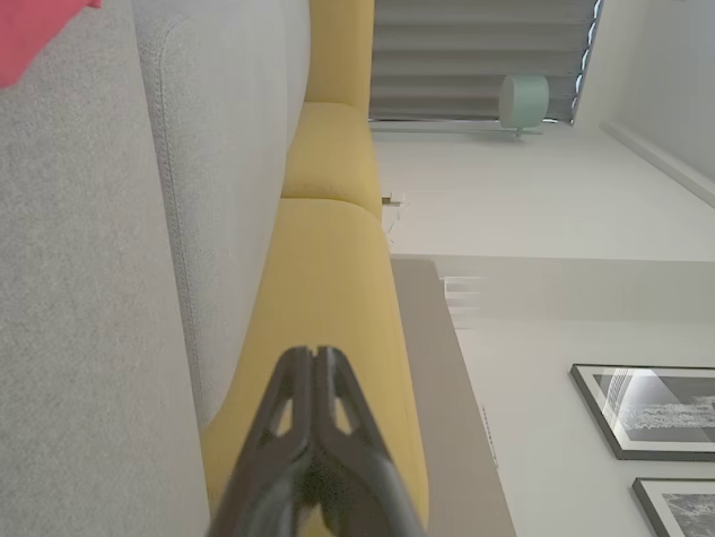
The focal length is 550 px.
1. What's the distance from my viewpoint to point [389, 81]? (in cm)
375.3 centimeters.
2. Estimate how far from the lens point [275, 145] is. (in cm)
123.0 centimeters.
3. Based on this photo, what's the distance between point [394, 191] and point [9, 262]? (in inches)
99.5 inches.
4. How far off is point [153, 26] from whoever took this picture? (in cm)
55.0 centimeters.
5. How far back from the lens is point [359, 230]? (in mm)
1555 millimeters.
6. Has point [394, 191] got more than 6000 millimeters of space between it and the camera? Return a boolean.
False
